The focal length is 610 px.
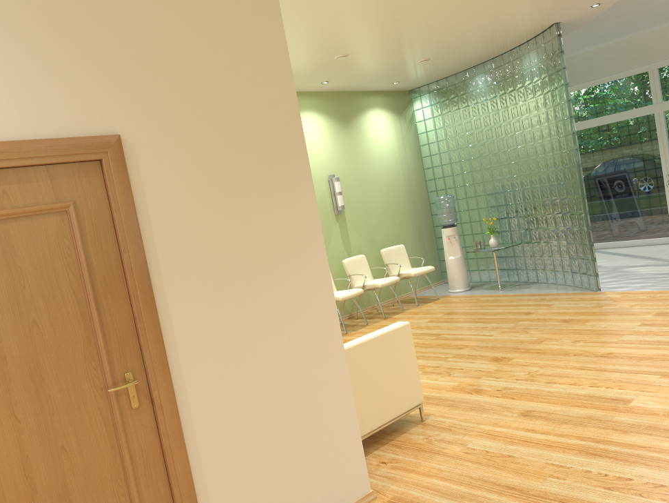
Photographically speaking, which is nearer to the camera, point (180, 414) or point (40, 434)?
point (40, 434)

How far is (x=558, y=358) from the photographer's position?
532cm

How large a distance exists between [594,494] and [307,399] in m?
1.52

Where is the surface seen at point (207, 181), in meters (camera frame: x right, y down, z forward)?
(-0.60, -0.33, 2.88)

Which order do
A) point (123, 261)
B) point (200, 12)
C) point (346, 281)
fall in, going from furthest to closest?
point (346, 281) → point (200, 12) → point (123, 261)

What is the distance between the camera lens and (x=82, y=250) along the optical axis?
247 centimetres

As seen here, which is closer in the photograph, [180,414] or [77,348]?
[77,348]

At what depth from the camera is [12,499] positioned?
2241 millimetres

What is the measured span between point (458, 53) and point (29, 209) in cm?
690

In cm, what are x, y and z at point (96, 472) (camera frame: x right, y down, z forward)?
(-95, 88, 245)

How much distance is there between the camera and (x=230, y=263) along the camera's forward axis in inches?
115

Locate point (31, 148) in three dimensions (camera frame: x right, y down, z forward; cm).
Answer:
(-116, -39, 235)

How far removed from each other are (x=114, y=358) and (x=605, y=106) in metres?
10.4

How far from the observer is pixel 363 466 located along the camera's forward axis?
11.2 ft

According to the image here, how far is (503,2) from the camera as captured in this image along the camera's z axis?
6.12 metres

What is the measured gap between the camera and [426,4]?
18.8 ft

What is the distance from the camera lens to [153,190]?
269cm

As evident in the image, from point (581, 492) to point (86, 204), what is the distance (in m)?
2.74

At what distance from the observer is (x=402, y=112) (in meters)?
10.2

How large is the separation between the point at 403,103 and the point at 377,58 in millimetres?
2733

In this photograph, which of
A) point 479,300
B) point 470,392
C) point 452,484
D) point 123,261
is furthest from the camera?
point 479,300

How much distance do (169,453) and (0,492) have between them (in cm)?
65

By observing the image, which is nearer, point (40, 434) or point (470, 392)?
point (40, 434)
